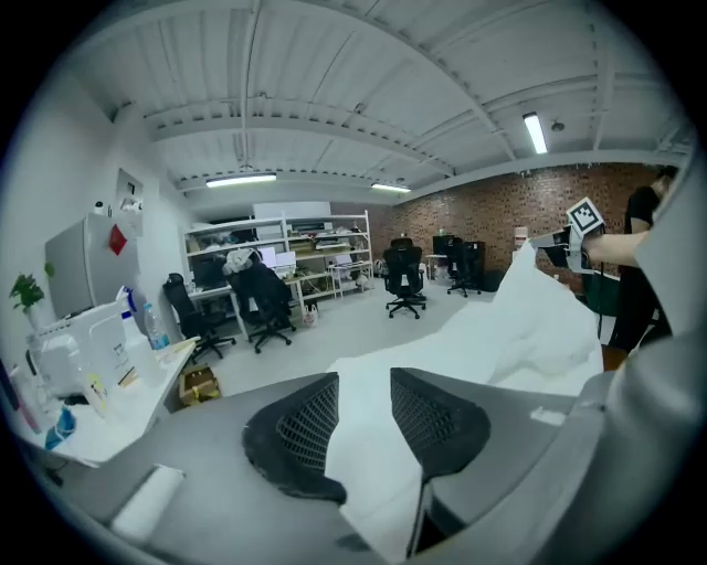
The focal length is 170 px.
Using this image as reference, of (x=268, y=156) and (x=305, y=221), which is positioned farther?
(x=305, y=221)

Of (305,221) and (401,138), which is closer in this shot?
(401,138)

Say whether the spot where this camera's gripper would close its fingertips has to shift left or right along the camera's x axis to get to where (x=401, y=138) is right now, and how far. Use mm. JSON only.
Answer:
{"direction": "right", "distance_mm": 716}

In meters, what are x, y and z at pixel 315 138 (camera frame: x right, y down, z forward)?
(-0.660, -2.299, 2.041)

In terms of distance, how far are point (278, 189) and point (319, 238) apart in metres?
1.518

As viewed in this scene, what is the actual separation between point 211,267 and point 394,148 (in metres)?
3.704

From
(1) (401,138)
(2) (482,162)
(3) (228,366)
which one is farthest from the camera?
(2) (482,162)

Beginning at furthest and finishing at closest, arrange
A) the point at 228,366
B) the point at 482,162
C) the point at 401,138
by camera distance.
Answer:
the point at 482,162 → the point at 401,138 → the point at 228,366

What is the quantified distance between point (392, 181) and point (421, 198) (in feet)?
3.081

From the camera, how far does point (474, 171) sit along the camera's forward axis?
9.248 ft

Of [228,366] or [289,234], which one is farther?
[289,234]

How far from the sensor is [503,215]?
2.646 m

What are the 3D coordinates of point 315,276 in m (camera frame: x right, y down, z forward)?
(-0.885, -0.207, 3.396)

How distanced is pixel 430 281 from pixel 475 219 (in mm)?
1916

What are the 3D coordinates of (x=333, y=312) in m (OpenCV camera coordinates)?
(-0.436, 0.464, 2.875)

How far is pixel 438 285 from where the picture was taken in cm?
386.5

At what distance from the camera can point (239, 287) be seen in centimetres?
164.0

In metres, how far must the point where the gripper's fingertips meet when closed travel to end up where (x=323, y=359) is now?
1.705

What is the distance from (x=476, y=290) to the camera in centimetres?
309.5

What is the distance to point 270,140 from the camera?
1.851 m

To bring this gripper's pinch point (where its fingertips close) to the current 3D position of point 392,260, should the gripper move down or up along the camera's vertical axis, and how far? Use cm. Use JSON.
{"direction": "up", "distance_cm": 39.4}

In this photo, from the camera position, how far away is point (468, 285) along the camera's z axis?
3.175m

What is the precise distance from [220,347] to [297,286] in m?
1.423

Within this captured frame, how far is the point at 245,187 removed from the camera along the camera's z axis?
112.32 inches

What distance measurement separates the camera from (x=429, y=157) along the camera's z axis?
275.0cm

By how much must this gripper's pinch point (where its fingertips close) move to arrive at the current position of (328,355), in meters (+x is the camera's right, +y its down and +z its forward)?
(-0.318, 0.683, 1.565)

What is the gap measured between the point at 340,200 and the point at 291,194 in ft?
4.241
